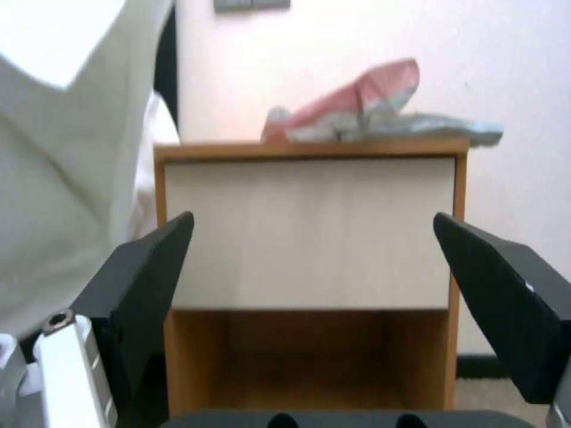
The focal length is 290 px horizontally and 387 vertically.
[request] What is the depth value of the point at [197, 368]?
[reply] It's about 19.0 in away.
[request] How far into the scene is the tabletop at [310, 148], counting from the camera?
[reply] Depth: 13.3 in.
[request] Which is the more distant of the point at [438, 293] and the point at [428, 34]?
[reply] The point at [428, 34] lies farther out.
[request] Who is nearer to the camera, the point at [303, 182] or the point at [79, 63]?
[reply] the point at [79, 63]
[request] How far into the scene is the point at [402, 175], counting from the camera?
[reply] It's 13.7 in away.
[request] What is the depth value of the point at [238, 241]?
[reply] About 14.6 in from the camera.
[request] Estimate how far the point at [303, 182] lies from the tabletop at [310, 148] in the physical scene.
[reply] roughly 1.3 in
